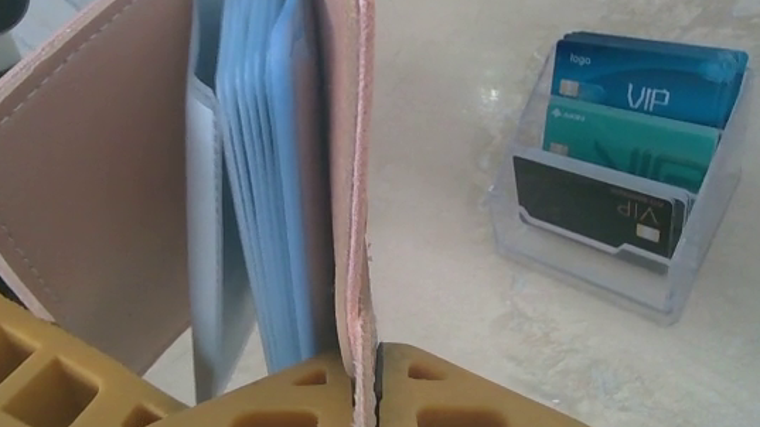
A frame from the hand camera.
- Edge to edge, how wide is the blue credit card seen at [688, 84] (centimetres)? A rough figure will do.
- 4 cm
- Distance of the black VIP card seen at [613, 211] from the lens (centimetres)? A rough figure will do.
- 28 cm
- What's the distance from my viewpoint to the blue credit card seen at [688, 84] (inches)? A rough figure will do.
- 11 in
